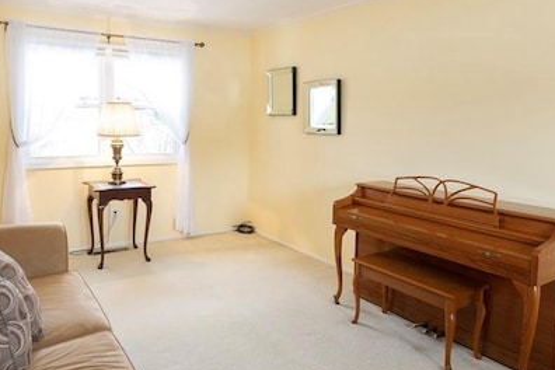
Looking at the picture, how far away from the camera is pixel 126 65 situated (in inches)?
174

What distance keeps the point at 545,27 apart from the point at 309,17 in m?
2.13

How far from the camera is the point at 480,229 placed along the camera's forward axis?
2581mm

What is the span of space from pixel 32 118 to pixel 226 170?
82.4 inches

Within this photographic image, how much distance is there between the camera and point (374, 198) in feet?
10.7

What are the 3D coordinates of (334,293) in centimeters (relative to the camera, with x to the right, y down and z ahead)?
(43, 84, 361)

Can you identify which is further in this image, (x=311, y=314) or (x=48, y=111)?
(x=48, y=111)

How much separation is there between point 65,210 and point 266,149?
217 centimetres

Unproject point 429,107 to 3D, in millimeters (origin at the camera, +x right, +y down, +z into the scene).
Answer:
(1050, -544, 3327)

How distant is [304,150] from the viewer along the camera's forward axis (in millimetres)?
4490

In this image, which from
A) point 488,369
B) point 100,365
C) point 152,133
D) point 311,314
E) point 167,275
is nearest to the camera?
point 100,365

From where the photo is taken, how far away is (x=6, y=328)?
1450 mm

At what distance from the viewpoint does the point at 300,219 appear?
462 cm

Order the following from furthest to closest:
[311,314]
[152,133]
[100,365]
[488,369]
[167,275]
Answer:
[152,133] > [167,275] > [311,314] > [488,369] > [100,365]

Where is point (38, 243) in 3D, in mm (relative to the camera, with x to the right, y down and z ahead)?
(-1342, 327, 2474)

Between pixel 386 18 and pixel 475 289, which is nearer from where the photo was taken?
pixel 475 289

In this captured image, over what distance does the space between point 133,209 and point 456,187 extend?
9.46 feet

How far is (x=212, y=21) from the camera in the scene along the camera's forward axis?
449 centimetres

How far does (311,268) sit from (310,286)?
46 cm

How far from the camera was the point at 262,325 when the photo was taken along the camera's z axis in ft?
9.88

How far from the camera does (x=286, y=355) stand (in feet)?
8.71

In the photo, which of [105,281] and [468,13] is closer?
[468,13]

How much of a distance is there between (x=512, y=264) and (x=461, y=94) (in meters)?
1.25
